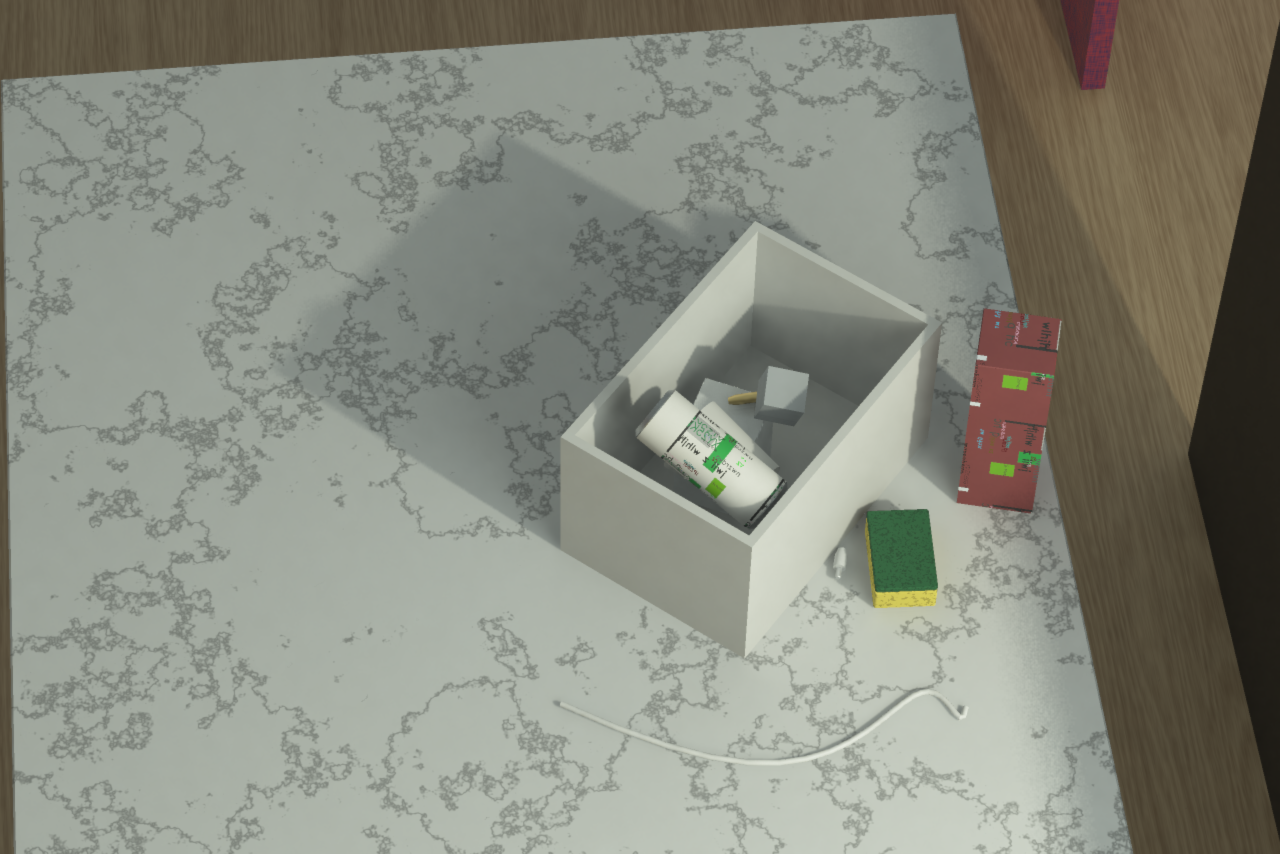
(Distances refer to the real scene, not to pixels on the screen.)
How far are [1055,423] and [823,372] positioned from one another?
3.446ft

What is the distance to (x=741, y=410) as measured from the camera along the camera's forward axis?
3.575 metres

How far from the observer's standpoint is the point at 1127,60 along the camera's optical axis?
5.029 m

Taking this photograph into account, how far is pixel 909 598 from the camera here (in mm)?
3541

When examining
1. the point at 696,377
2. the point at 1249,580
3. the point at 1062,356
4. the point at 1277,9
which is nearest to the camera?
the point at 696,377

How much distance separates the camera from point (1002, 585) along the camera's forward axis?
3570 millimetres

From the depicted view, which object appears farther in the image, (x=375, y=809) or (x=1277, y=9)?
(x=1277, y=9)

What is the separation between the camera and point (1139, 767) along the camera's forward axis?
14.430ft

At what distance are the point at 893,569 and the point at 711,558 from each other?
195 millimetres

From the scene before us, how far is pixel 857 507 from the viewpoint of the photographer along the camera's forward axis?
3586mm

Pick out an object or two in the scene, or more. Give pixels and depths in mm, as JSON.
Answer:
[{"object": "plug", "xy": [840, 562], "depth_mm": 3568}, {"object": "block", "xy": [781, 396], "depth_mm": 3522}]

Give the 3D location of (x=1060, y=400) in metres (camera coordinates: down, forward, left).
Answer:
(-0.031, 4.703, -0.496)

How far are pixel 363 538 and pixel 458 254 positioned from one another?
34.0 centimetres

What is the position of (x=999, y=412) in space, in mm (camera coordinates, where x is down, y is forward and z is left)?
(-13, 3506, -316)

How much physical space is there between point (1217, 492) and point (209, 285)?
1.319 m

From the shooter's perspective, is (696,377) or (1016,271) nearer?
(696,377)

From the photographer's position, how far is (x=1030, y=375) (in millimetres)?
3458

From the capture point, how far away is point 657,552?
3.484 meters
